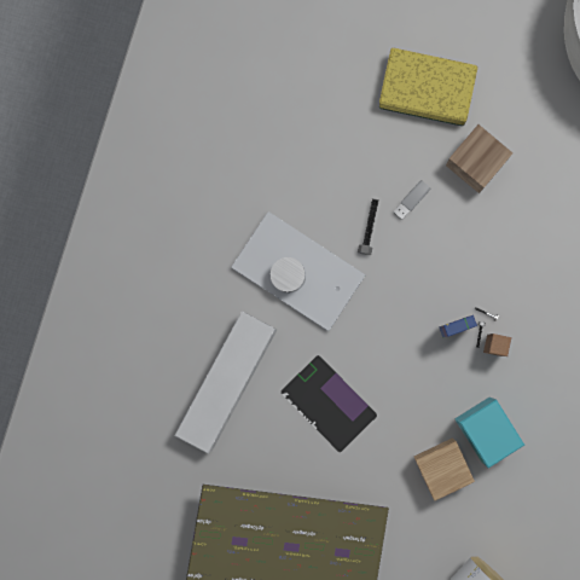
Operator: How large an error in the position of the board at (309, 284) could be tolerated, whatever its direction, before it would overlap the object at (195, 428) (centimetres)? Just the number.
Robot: 3
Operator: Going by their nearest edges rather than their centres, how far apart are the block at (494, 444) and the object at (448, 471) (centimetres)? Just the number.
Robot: 1
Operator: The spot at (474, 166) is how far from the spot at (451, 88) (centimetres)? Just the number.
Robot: 8
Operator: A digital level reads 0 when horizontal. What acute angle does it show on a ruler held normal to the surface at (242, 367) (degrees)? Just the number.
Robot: 90
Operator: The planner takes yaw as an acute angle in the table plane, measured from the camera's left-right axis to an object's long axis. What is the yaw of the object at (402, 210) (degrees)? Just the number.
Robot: 48
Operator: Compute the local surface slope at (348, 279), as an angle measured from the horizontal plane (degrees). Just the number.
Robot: 0
